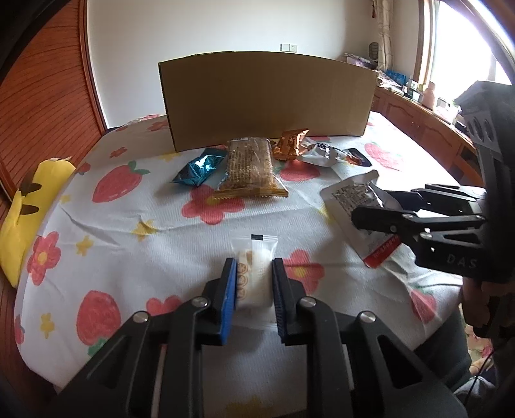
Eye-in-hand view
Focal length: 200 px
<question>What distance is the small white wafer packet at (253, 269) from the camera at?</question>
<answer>4.5 in.</answer>
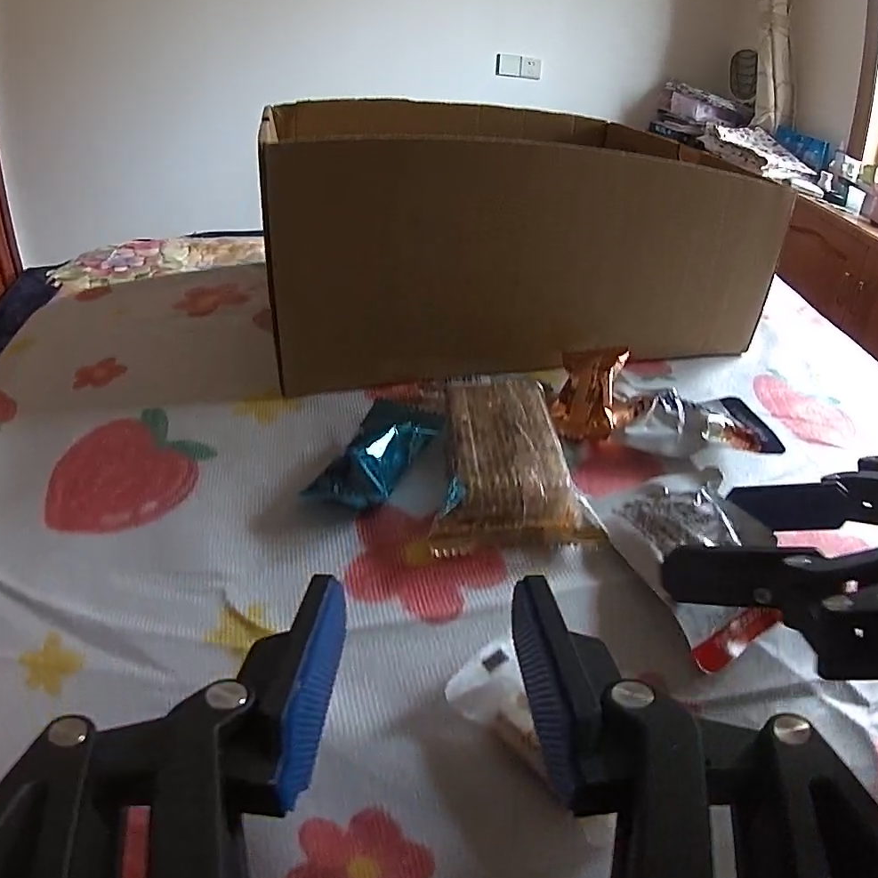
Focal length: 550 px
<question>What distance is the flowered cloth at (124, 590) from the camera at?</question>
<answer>6.5 in.</answer>
